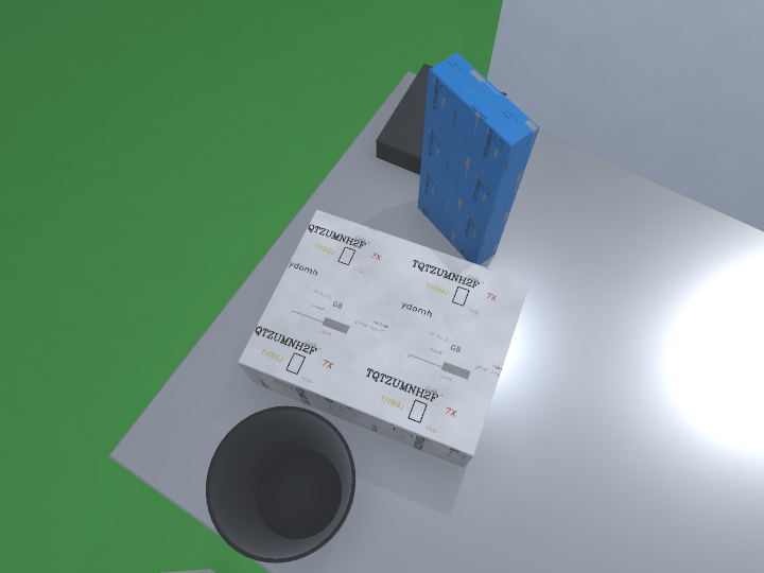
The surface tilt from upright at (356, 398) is 90 degrees.
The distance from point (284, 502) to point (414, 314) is 20.3 centimeters.
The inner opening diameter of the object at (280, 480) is 10.6 centimeters.
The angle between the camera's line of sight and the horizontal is 66 degrees.
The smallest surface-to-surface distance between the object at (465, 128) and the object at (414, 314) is 3.0 centimeters.
